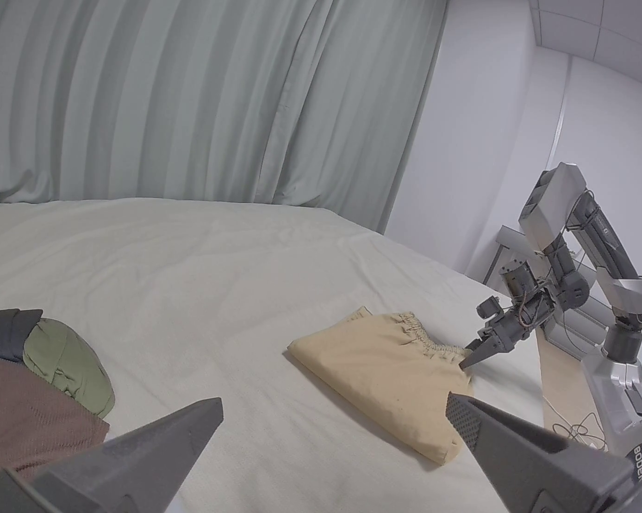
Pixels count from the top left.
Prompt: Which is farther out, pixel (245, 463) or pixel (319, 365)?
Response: Pixel (319, 365)

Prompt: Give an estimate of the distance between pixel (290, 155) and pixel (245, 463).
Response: About 1.503 metres

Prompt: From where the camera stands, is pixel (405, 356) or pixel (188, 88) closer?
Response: Pixel (405, 356)

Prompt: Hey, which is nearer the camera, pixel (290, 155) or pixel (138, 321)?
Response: Pixel (138, 321)

